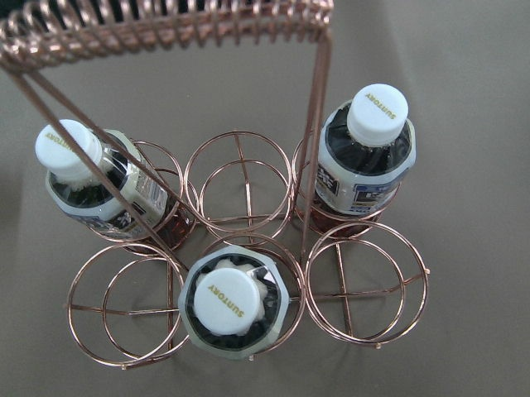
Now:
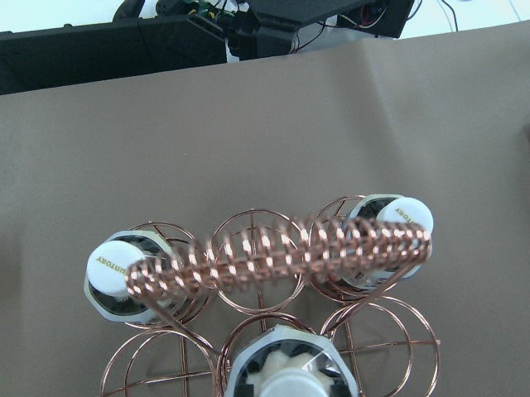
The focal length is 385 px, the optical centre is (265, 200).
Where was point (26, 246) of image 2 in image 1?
[28, 178]
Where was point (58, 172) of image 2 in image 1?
[62, 110]
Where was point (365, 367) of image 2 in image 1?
[358, 313]
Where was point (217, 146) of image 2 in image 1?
[218, 87]
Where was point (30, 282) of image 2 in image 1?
[28, 212]
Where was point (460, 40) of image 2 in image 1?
out of view
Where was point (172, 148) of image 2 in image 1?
[173, 88]
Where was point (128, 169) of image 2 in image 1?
[129, 108]
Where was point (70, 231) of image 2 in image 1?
hidden
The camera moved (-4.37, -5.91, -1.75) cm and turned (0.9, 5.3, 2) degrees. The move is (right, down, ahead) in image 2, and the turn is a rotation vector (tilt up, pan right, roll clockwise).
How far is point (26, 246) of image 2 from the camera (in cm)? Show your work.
Same point in image 1: (28, 178)
Lens distortion: small
Without the rotation = (28, 178) rotated by (-0.9, -5.3, -2) degrees = (-25, 192)
Parallax in y = 192 - 246 = -54 px
Pixels from centre = 192 - 200 = -8 px
Depth = (focal length · move down - pixels from centre · move ahead) / parallax = (385 · (-5.91) - (-8) · (-1.75)) / (-54) = (-2275.35 - 14) / (-54) = -2289.35 / (-54) = 42.4 cm
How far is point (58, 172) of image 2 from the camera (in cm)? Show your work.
Same point in image 1: (62, 110)
Lens distortion: small
Without the rotation = (62, 110) rotated by (-0.9, -5.3, -2) degrees = (12, 120)
Parallax in y = 120 - 172 = -52 px
Pixels from centre = 120 - 200 = -80 px
Depth = (focal length · move down - pixels from centre · move ahead) / parallax = (385 · (-5.91) - (-80) · (-1.75)) / (-52) = (-2275.35 - 140) / (-52) = -2415.35 / (-52) = 46.4 cm
